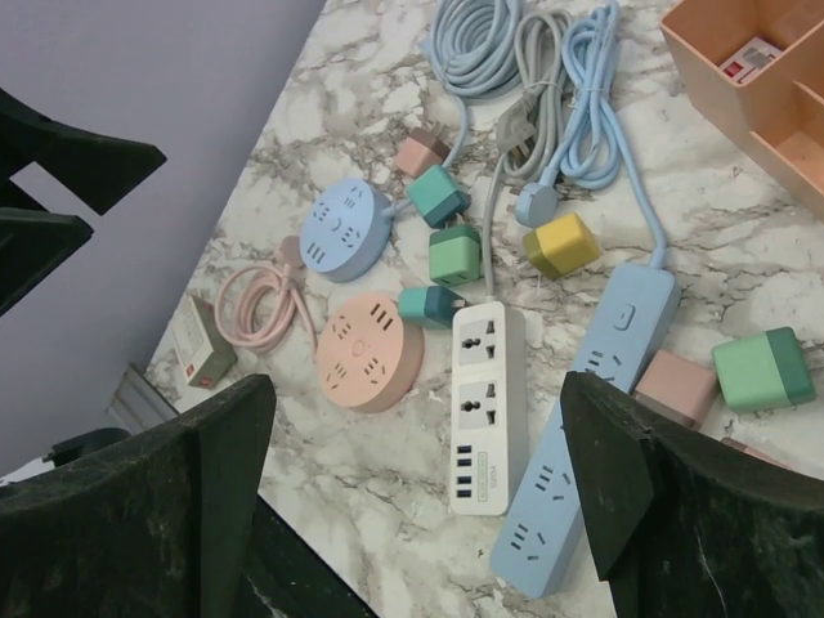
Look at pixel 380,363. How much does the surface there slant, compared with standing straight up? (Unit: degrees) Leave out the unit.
90
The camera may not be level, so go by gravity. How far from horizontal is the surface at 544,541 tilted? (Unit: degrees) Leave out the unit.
1
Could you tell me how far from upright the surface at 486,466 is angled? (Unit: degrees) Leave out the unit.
89
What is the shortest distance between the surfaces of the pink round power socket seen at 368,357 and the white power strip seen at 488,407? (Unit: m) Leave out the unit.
0.053
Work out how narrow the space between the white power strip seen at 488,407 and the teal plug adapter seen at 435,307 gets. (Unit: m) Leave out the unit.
0.017
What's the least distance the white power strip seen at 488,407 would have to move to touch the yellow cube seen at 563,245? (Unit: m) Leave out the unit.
0.037
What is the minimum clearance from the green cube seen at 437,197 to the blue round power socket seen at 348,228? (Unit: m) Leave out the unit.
0.050
